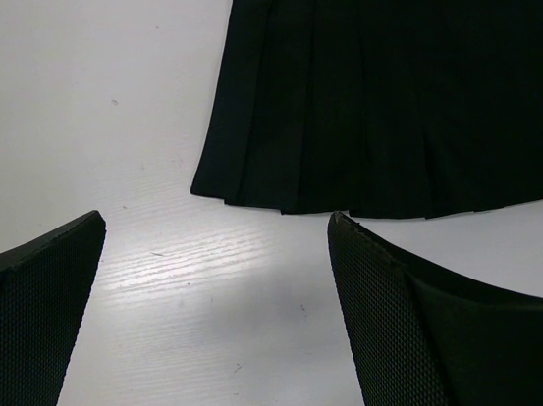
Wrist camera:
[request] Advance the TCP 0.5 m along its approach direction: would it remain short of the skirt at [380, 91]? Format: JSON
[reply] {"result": false}
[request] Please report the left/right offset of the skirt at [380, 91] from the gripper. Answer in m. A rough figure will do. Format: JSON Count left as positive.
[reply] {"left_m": -0.16}
